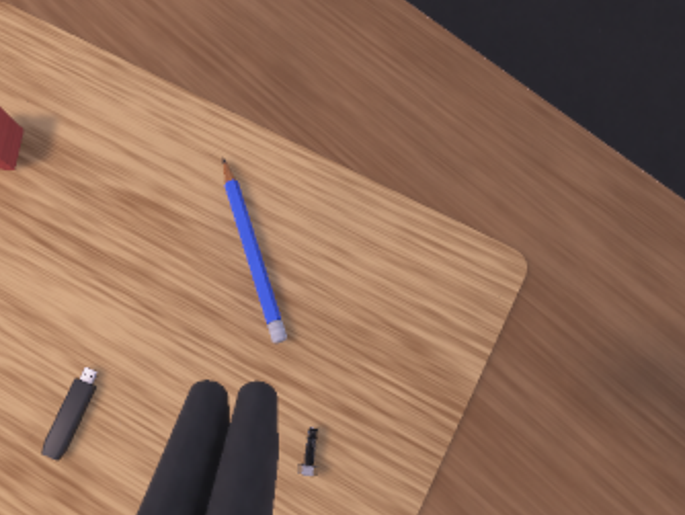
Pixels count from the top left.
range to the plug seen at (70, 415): 246 millimetres.
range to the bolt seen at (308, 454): 248 millimetres.
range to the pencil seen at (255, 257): 275 millimetres.
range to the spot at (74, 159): 294 millimetres.
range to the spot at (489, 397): 271 millimetres.
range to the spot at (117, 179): 292 millimetres.
